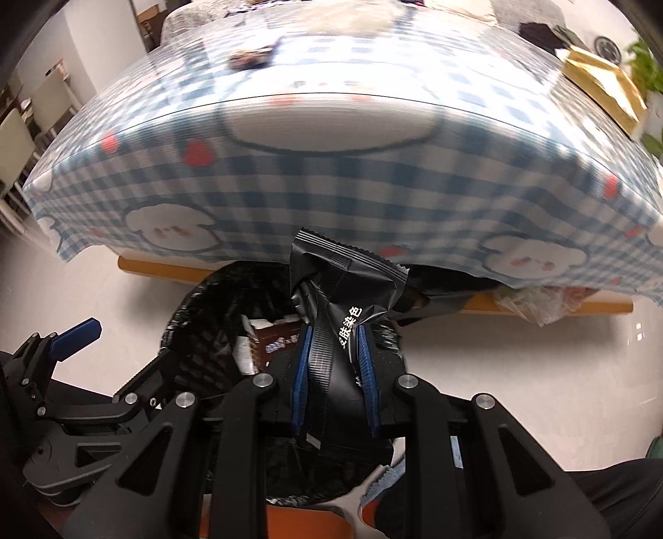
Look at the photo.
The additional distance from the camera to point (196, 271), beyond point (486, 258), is 185 millimeters.
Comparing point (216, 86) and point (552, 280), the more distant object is point (552, 280).
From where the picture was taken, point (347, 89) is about 94 millimeters away.
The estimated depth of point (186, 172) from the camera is 135 millimeters.
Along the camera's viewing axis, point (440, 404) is 63 millimeters out.
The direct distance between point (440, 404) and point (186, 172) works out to 178 millimeters.
